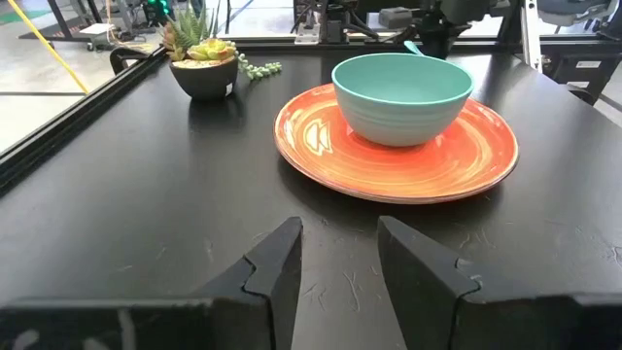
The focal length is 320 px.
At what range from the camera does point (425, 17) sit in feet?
1.486

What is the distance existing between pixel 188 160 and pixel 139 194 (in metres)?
0.067

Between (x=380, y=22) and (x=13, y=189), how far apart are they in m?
0.503

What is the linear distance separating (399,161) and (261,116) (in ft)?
0.688

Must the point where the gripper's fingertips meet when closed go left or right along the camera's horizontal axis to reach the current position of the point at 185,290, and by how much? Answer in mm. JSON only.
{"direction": "left", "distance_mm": 104}

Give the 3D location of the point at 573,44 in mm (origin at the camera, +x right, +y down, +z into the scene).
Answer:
(532, -274, 636)

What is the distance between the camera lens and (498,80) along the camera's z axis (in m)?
0.522

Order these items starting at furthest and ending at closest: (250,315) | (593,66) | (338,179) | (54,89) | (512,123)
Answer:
1. (54,89)
2. (593,66)
3. (512,123)
4. (338,179)
5. (250,315)

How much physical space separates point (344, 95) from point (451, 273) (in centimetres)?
27.2

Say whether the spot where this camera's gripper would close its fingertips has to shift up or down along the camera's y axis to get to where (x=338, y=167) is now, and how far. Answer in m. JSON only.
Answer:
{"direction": "up", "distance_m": 0.030}

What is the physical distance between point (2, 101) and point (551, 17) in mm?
4770

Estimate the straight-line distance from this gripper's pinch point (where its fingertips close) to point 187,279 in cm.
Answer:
17.3

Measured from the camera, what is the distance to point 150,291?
8.97 inches

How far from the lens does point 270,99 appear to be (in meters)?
0.486

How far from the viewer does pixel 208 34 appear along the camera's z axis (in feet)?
1.620

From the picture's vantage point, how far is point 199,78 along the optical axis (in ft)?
1.477

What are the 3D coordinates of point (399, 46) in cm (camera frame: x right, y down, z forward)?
(18.2, -27.9, 66.2)

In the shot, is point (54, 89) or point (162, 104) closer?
point (162, 104)

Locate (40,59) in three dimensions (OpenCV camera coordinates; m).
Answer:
(-2.976, -1.288, 3.388)

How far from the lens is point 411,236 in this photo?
0.284 feet

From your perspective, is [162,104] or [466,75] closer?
[466,75]

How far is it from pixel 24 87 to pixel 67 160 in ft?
11.369

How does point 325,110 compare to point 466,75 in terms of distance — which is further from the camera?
point 325,110

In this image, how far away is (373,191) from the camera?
0.274 metres

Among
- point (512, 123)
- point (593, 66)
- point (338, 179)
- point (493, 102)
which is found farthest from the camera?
point (593, 66)

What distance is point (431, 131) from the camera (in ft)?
0.993

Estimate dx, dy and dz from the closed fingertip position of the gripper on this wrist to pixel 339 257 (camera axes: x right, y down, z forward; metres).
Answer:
(0.010, 0.043, 0.138)
